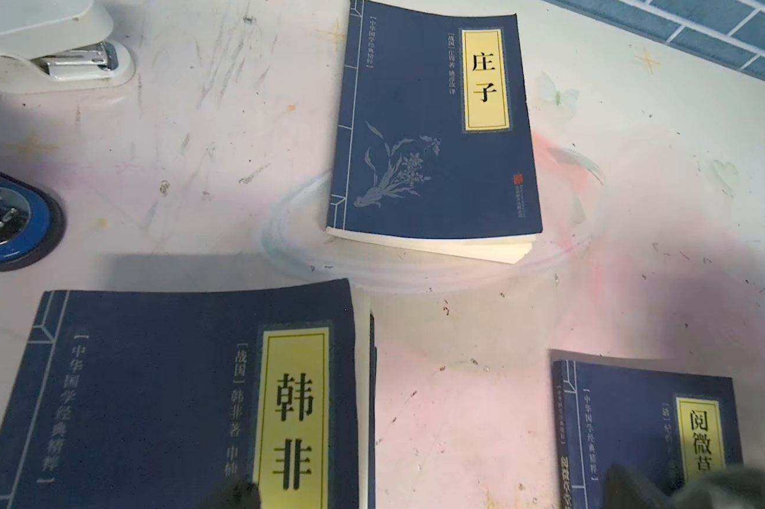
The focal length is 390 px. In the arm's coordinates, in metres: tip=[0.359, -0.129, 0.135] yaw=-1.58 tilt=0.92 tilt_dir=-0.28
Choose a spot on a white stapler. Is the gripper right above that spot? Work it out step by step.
White stapler: pixel (39, 45)
Spot straight below the gripper: (363, 457)
Gap right in the picture ≈ -0.170 m
Gap up in the picture ≈ 0.176 m
Picture right, in the arm's axes = (cos(yaw), sin(yaw)) = (cos(-1.58), sin(-1.58)) = (-0.009, -1.000)
Picture up, in the arm's axes = (-sin(yaw), cos(yaw)) = (1.000, -0.009)
Move = gap right × picture right + gap up × picture up = -0.170 × (-0.009, -1.000) + 0.176 × (1.000, -0.009) = (0.178, 0.168) m
Goal = tip + move = (0.359, -0.129) + (0.178, 0.168) = (0.537, 0.039) m
Length of the move = √(0.178² + 0.168²) = 0.245 m
Lined up (within 0.02 m)? 0.245 ≥ 0.02, so no
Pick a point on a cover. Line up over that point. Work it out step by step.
Cover: pixel (654, 422)
Spot straight below the gripper: (363, 457)
Gap right in the picture ≈ 0.196 m
Gap up in the picture ≈ 0.014 m
Picture right, in the arm's axes = (cos(yaw), sin(yaw)) = (cos(-1.58), sin(-1.58)) = (-0.009, -1.000)
Picture up, in the arm's axes = (-sin(yaw), cos(yaw)) = (1.000, -0.009)
Move = gap right × picture right + gap up × picture up = 0.196 × (-0.009, -1.000) + 0.014 × (1.000, -0.009) = (0.012, -0.196) m
Goal = tip + move = (0.359, -0.129) + (0.012, -0.196) = (0.371, -0.325) m
Length of the move = √(0.012² + (-0.196)²) = 0.196 m
Already lined up (within 0.02 m)? 0.196 ≥ 0.02, so no
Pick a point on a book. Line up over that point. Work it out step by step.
Book: pixel (432, 187)
Spot straight below the gripper: (363, 457)
Gap right in the picture ≈ 0.039 m
Gap up in the picture ≈ 0.144 m
Picture right, in the arm's axes = (cos(yaw), sin(yaw)) = (cos(-1.58), sin(-1.58)) = (-0.009, -1.000)
Picture up, in the arm's axes = (-sin(yaw), cos(yaw)) = (1.000, -0.009)
Move = gap right × picture right + gap up × picture up = 0.039 × (-0.009, -1.000) + 0.144 × (1.000, -0.009) = (0.144, -0.040) m
Goal = tip + move = (0.359, -0.129) + (0.144, -0.040) = (0.503, -0.169) m
Length of the move = √(0.144² + (-0.040)²) = 0.149 m
Already lined up (within 0.02 m)? 0.149 ≥ 0.02, so no
